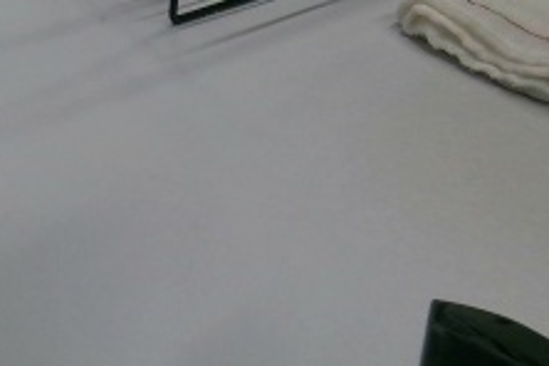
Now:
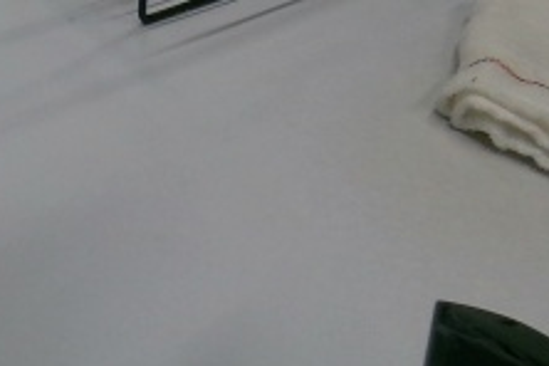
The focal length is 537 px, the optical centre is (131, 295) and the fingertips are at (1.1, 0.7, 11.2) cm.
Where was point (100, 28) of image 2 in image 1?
[130, 28]
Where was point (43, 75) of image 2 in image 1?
[76, 72]
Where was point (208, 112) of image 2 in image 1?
[240, 109]
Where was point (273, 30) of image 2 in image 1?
[301, 32]
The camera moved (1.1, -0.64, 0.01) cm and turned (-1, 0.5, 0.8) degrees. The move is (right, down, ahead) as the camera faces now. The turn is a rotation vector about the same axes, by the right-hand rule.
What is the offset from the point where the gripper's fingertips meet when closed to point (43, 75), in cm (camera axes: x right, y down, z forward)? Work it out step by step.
Match in image 1: (76, 72)
Lens distortion: small
Without the rotation = (76, 72) rotated by (1, -0.5, -0.8) degrees = (68, 62)
Parallax in x = 68 - 43 = 25 px
Pixels from centre = 68 - 131 = -63 px
Depth = (focal length * move right - pixels from centre * move ahead) / parallax = (537 * 1.1 - (-63) * 0.01) / 25 = (590.7 - (-0.63)) / 25 = 591.33 / 25 = 23.7 cm
Right of the camera = (x - centre x) * depth / focal length = (43 - 131) * 23.7 / 537 = -3.9 cm
Down from the camera = (y - centre y) * depth / focal length = (75 - 295) * 23.7 / 537 = -9.7 cm
From the fingertips = (right, down, depth) - fingertips = (-3.9, -9.7, 23.7) - (1.1, 0.7, 11.2) = (-5.0, -10.4, 12.5) cm
Is that point where the fingertips would close? no
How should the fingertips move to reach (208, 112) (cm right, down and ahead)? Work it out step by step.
Match in image 1: (240, 109)
Lens distortion: small
Without the rotation = (240, 109) rotated by (1, -0.5, -0.8) degrees = (233, 97)
Parallax in x = 233 - 208 = 25 px
Pixels from centre = 233 - 131 = 102 px
Depth = (focal length * move right - pixels from centre * move ahead) / parallax = (537 * 1.1 - 102 * 0.01) / 25 = (590.7 - 1.02) / 25 = 589.68 / 25 = 23.6 cm
Right of the camera = (x - centre x) * depth / focal length = (208 - 131) * 23.6 / 537 = 3.4 cm
Down from the camera = (y - centre y) * depth / focal length = (112 - 295) * 23.6 / 537 = -8.0 cm
From the fingertips = (right, down, depth) - fingertips = (3.4, -8.0, 23.6) - (1.1, 0.7, 11.2) = (2.3, -8.7, 12.4) cm
Is that point where the fingertips would close? no
